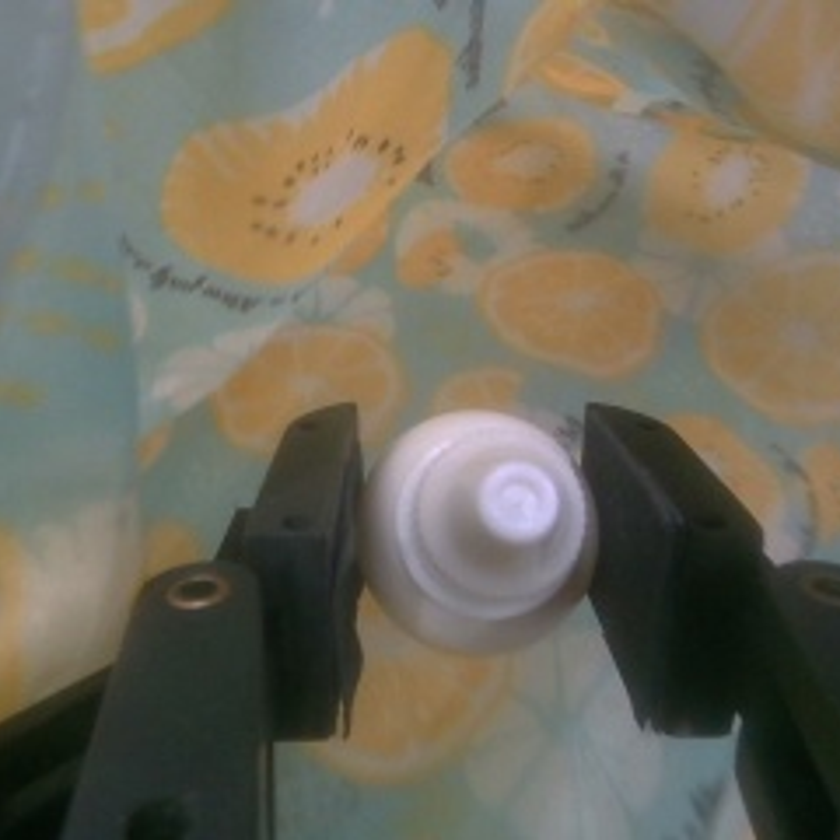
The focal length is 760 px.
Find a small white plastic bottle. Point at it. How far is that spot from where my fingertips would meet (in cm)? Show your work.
Where the fingertips would meet: at (464, 471), depth ~ 11.4 cm
Small white plastic bottle: at (481, 530), depth ~ 8.2 cm
Forward = object depth - fingertip depth = 8.2 - 11.4 = -3.2 cm
Right of the fingertips ~ -0.1 cm
Down from the fingertips ~ 0.4 cm
Straight-line distance = sqrt(forward**2 + right**2 + down**2) = sqrt((-3.2)**2 + (-0.1)**2 + 0.4**2) = 3.2 cm
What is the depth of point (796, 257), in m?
0.20
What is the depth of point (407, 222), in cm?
22.8
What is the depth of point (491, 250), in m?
0.22
